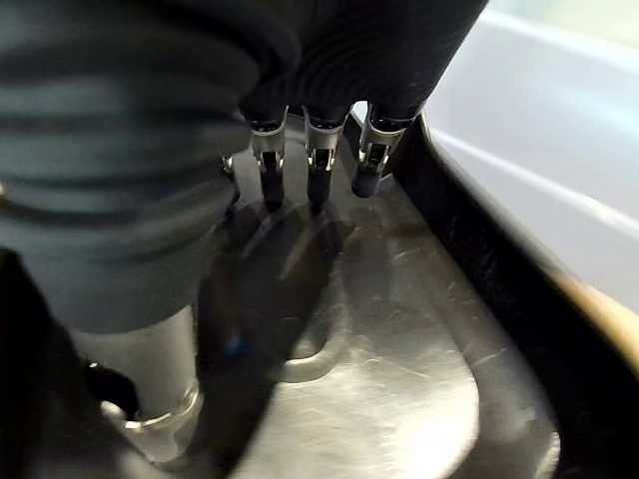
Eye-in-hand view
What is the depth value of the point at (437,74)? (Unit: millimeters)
80 mm
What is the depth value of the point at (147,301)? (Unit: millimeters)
60 mm
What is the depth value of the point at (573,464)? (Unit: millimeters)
95 mm
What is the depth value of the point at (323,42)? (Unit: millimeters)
65 mm
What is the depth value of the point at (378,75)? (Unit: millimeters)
76 mm
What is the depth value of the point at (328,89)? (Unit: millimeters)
80 mm
